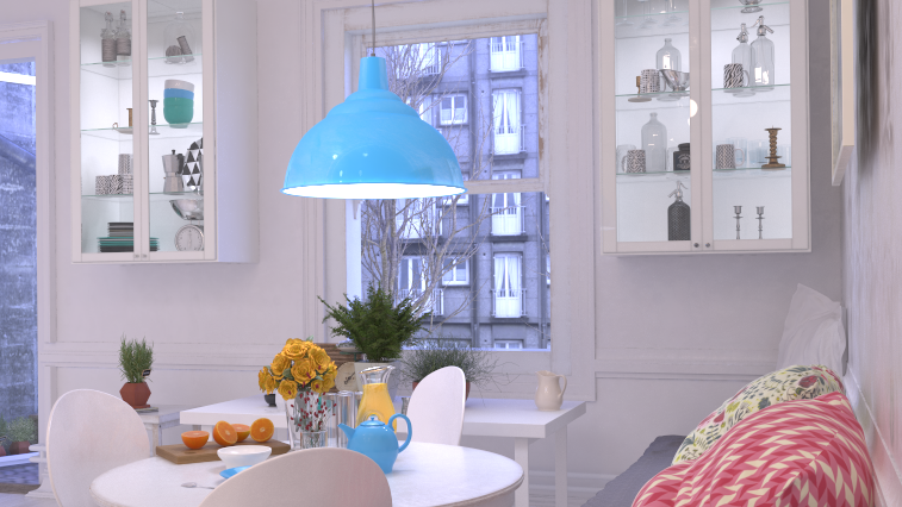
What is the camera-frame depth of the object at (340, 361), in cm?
483.5
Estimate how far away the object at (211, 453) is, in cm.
315.4
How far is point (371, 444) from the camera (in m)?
2.761
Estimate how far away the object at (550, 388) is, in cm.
421.8
